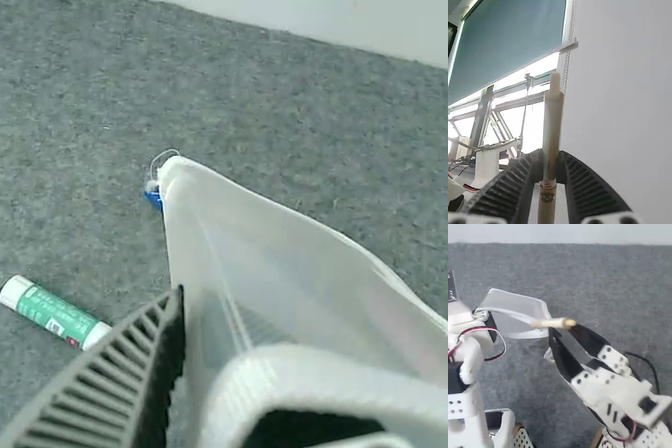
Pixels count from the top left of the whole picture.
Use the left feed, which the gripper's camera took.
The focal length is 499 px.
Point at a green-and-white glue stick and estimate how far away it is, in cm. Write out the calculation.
Pixel: (55, 311)
Edges: (44, 328), (61, 298)
Size in pixels = √((61 - 44)² + (328 - 298)²) = 34 px
True size ≈ 2.1 cm
Distance from the camera = focal length × true size / size in pixels = 499 × 2.1 / 34 = 30.8 cm
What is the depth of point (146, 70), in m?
0.428
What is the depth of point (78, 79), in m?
0.414
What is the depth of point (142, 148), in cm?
39.2
